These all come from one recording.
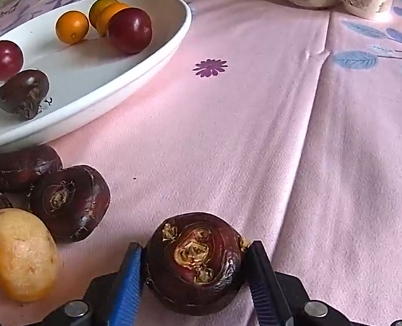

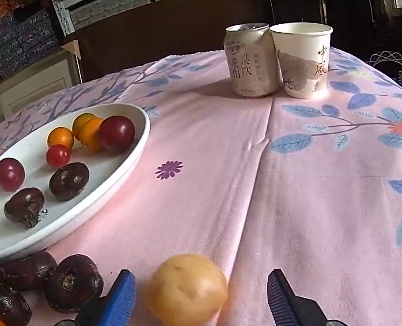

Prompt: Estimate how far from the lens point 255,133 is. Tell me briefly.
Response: Approximately 26.4cm.

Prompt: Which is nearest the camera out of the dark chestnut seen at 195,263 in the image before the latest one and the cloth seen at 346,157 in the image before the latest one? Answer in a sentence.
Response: It's the dark chestnut.

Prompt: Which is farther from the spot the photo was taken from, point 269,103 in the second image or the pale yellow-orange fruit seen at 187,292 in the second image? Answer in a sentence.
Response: Point 269,103 in the second image is farther.

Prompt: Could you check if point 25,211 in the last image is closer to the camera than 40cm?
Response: yes

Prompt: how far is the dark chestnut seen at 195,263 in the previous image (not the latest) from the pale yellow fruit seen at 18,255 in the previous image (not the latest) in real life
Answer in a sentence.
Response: I'd say 7.1cm.

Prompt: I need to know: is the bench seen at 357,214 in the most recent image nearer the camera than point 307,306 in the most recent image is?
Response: no

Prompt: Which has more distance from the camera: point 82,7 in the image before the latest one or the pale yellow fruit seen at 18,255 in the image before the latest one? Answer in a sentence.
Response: Point 82,7 in the image before the latest one is the more distant one.

